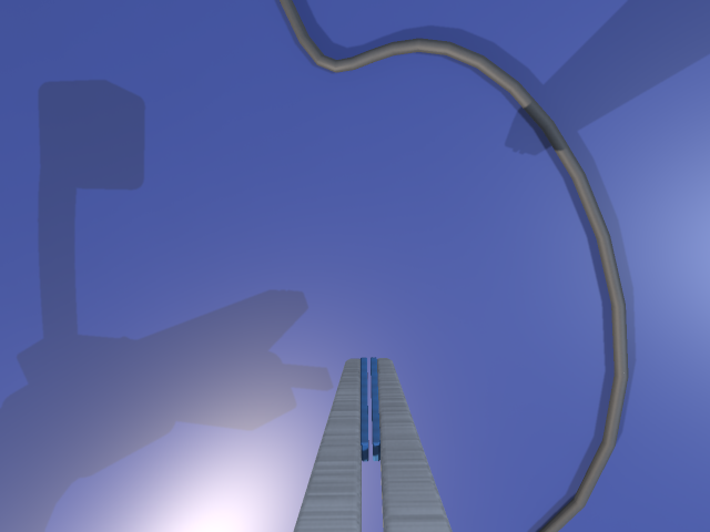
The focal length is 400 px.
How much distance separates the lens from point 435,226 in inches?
6.32

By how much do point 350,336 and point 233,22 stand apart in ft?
0.461

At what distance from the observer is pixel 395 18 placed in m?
0.151

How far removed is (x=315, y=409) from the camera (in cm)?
18.8

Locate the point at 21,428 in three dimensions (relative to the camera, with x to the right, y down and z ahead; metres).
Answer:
(-0.193, 0.094, 0.236)

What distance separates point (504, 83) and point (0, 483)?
0.351 m

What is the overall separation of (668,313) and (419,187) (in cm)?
10.3

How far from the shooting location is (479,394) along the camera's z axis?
6.60 inches

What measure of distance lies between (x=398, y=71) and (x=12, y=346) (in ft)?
0.820

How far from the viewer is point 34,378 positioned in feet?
0.746

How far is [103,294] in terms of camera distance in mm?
206

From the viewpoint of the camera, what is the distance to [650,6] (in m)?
0.132

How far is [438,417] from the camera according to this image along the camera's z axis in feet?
0.570

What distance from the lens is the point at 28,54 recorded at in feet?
0.633

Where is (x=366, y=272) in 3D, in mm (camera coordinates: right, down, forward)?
(5, 3, 171)

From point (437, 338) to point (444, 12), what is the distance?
0.126m

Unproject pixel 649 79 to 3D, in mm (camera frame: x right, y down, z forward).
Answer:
(101, -64, 135)
